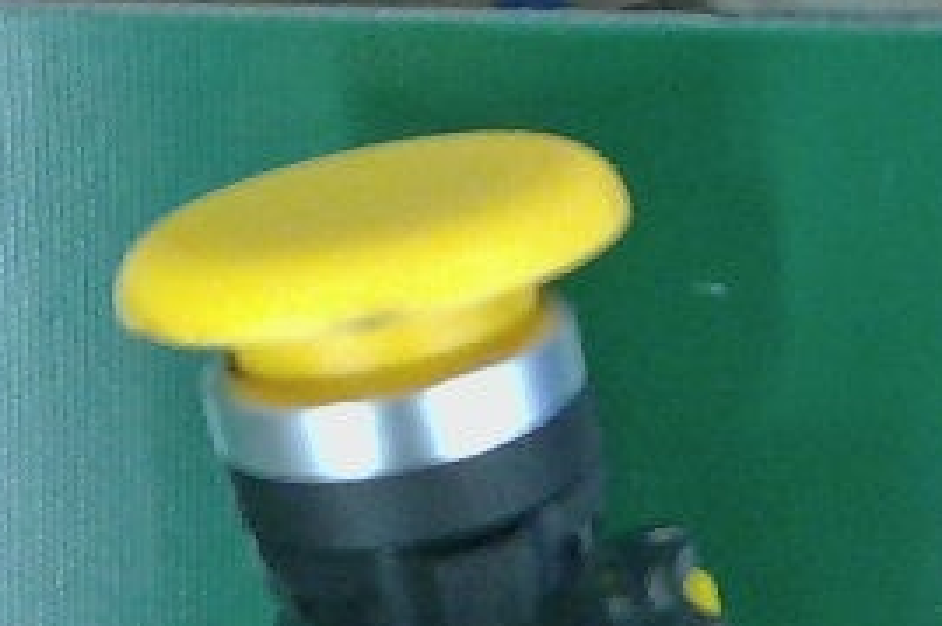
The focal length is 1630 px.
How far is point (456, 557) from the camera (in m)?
0.13
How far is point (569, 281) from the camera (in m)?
0.16
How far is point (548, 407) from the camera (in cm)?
12.8
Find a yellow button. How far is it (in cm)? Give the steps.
Position in the image: (379, 264)
Endpoints: (116, 300), (622, 228)
Apparent size = sqrt((622 - 116)**2 + (300 - 228)**2) = 511 px
Actual size ~ 4.2 cm
Depth = focal length * actual size / apparent size = 1630 * 4.2 / 511 = 13.4 cm
